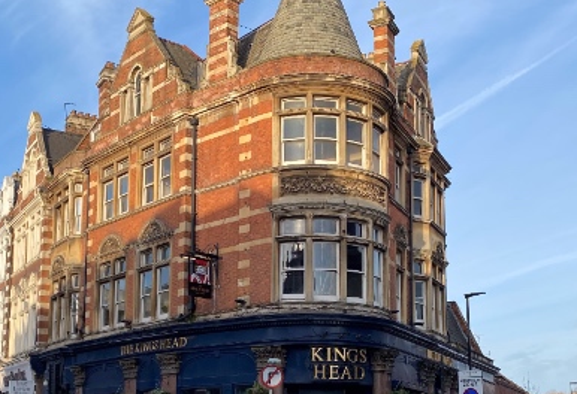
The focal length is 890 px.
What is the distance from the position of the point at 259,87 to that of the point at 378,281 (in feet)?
25.2

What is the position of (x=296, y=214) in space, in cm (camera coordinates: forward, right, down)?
(2878, 27, 56)

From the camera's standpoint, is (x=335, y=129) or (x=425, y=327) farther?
(x=425, y=327)

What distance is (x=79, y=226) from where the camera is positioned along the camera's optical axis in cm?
3996

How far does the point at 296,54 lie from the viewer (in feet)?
98.0

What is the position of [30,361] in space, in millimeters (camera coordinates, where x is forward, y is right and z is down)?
(41500, -12120, 7763)

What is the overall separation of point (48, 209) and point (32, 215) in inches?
116

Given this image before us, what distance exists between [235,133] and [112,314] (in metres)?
9.85

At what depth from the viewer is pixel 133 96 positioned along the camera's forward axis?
122 ft

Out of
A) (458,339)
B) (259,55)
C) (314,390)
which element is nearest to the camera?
(314,390)

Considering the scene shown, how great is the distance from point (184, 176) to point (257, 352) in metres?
8.00

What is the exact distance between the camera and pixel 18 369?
1739 inches

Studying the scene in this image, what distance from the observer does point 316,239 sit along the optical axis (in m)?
28.6

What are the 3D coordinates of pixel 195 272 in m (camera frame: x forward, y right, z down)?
(29.57, -3.12, 2.52)

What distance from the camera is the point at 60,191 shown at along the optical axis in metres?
42.3

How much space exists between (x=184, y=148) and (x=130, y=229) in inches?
189

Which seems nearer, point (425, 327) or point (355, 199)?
point (355, 199)

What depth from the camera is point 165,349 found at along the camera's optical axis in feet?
103

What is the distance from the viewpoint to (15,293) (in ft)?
156

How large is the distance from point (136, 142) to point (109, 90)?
4980mm

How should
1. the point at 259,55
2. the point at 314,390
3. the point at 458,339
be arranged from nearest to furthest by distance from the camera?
the point at 314,390
the point at 259,55
the point at 458,339

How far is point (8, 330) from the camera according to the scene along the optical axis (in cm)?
4748
